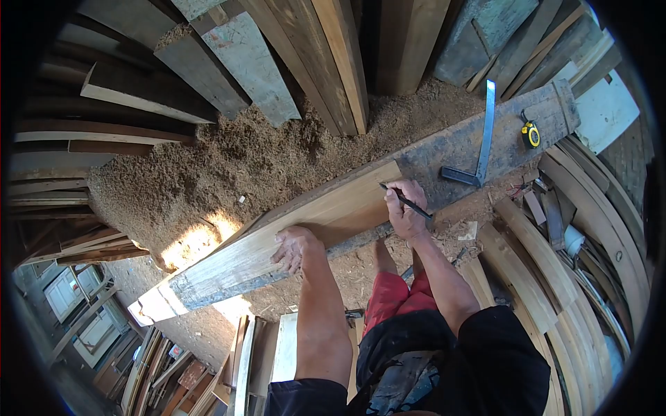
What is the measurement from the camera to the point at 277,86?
58.8cm

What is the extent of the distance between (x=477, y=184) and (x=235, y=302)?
193.4 cm

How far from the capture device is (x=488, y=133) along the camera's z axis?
0.42 m

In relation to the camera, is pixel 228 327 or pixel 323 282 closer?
pixel 323 282

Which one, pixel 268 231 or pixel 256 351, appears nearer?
pixel 268 231

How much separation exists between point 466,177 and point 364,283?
1.05 m

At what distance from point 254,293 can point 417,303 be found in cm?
137.3

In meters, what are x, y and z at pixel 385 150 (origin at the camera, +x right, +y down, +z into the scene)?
(0.232, -0.273, 0.907)

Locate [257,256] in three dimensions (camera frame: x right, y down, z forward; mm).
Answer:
(-213, 127, 567)

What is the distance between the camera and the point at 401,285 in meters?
0.75

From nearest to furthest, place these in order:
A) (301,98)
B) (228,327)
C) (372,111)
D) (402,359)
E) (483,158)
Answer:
(402,359)
(483,158)
(301,98)
(372,111)
(228,327)

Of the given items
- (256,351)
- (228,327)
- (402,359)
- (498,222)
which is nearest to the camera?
(402,359)

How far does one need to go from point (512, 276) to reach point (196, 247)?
186.6 cm

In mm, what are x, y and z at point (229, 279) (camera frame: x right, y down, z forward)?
(-331, 217, 601)

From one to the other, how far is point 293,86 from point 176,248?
44.81 inches

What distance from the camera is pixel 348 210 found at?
0.49 meters

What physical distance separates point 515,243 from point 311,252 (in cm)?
130.7

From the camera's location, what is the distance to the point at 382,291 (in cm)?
72.3

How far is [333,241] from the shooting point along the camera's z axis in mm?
553

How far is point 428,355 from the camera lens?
31.9cm

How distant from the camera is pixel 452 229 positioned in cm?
114.4

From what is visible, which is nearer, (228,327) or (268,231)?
(268,231)

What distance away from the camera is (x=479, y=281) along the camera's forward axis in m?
1.08
